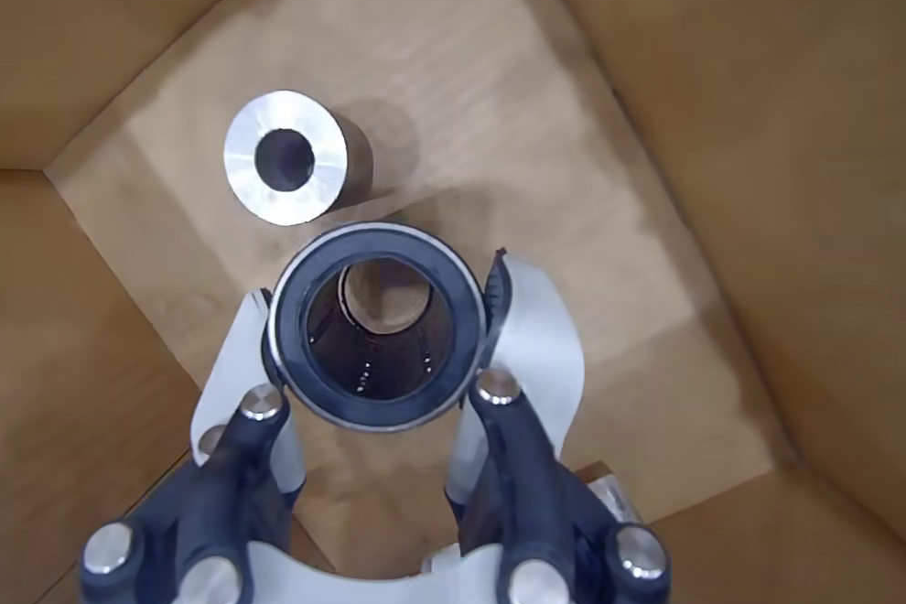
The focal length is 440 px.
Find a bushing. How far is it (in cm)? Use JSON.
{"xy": [295, 157], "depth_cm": 13.9}
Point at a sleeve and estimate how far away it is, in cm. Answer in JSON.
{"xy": [372, 375], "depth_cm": 11.5}
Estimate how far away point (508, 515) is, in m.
0.068
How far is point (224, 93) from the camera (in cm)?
17.3
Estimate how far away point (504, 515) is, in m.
0.068
